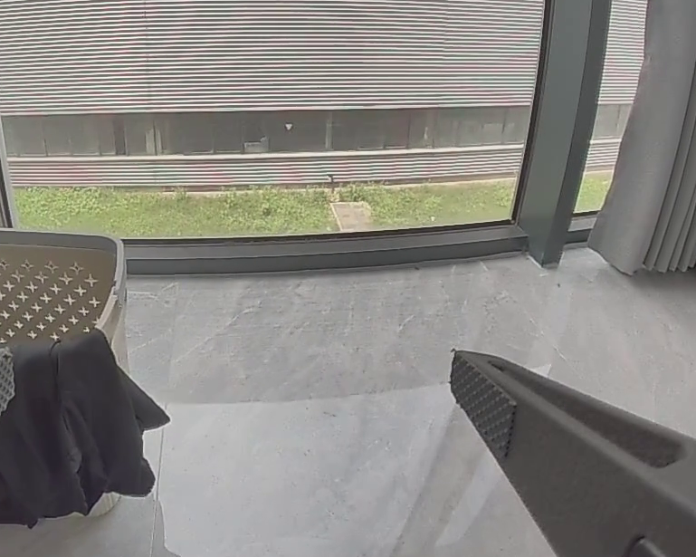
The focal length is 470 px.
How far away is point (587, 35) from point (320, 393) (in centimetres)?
96.5

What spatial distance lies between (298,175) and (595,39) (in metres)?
0.787

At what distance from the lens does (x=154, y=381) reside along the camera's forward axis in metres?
0.860

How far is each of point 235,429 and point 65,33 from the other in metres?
0.886

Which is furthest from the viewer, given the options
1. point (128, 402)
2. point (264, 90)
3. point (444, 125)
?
point (444, 125)

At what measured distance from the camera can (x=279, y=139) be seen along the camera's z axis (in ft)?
3.554

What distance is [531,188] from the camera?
4.290 ft

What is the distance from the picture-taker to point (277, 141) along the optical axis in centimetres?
108.5

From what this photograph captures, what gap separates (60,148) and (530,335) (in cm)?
116.7

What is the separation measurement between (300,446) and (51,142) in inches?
33.80

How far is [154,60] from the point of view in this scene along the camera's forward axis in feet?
2.929

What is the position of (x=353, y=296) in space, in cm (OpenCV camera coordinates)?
(1.3, 4.3, 115.7)

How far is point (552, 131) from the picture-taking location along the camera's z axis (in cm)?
117.9

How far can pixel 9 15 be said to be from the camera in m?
0.736

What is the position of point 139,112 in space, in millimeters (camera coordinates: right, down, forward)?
(-469, -363, 953)

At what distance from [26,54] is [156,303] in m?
0.656

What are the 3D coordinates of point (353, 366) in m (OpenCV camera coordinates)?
(0.013, 0.173, 0.975)

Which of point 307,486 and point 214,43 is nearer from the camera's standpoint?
point 307,486

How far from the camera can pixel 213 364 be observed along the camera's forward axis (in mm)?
926

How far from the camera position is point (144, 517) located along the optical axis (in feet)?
2.124

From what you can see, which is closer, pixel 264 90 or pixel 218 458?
pixel 218 458

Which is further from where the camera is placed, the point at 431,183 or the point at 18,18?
the point at 431,183

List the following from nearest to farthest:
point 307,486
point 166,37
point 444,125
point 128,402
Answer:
point 128,402 → point 307,486 → point 166,37 → point 444,125
